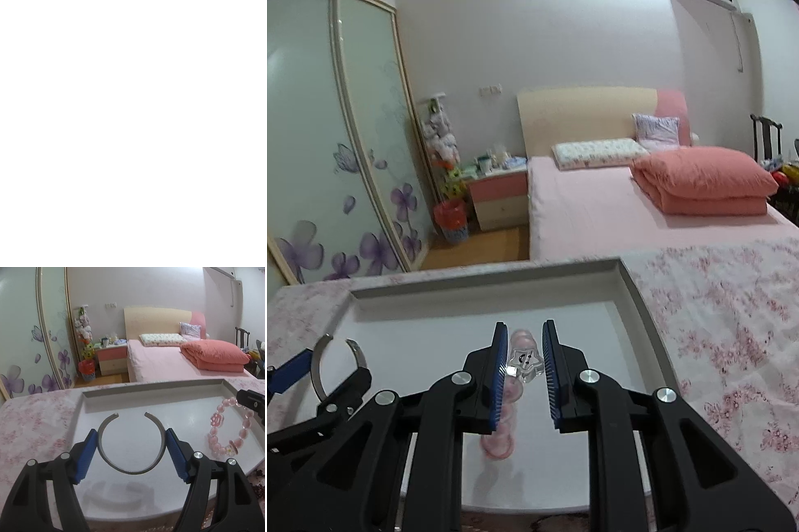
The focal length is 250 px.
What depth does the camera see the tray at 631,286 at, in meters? 0.21
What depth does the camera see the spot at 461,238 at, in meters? 1.94
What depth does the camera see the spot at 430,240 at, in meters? 2.00
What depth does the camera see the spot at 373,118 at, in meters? 1.20
